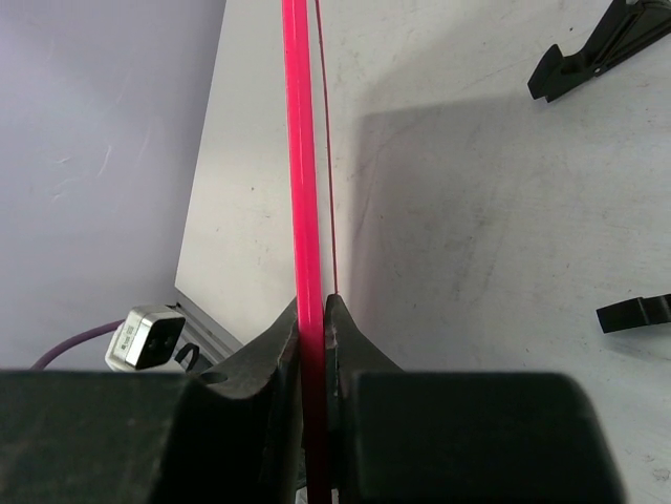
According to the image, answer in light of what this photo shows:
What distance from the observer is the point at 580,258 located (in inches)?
9.45

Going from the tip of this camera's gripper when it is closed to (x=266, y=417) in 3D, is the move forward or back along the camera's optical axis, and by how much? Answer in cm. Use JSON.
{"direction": "back", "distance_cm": 7.8}

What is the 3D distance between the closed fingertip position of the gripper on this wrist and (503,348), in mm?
173

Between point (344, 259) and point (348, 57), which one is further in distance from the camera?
point (348, 57)

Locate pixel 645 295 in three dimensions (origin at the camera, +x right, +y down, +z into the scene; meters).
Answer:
(0.163, 0.020, 0.213)

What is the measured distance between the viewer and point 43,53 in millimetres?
643

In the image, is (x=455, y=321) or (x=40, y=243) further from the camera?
(x=40, y=243)

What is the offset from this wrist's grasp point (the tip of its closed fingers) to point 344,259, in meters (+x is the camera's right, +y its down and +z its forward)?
(0.015, -0.015, 0.258)

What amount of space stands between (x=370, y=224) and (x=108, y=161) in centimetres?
57.1

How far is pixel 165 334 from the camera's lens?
30.7cm

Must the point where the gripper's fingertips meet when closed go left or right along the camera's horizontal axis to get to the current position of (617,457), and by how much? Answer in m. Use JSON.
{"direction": "right", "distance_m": 0.028}

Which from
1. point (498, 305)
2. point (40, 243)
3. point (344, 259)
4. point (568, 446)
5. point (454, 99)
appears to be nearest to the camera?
point (568, 446)

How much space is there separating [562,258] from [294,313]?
195 mm

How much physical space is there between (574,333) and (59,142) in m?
0.78

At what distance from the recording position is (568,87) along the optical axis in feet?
0.82

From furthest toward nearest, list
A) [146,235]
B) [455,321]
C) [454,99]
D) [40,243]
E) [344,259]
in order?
[146,235], [40,243], [344,259], [454,99], [455,321]

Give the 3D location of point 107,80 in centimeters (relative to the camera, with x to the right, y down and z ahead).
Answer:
(-39.4, -30.6, 70.0)

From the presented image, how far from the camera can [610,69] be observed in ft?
0.78

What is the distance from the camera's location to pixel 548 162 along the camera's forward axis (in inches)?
10.26

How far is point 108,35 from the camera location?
0.69 m

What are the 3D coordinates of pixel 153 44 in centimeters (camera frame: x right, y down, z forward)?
(-32.9, -38.4, 73.3)

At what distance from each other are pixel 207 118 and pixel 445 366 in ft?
2.13

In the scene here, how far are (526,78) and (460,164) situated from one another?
7.1 centimetres

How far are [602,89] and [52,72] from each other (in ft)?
2.51

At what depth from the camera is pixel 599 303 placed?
23.0 cm

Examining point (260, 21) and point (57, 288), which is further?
point (57, 288)

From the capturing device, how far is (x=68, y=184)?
2.281ft
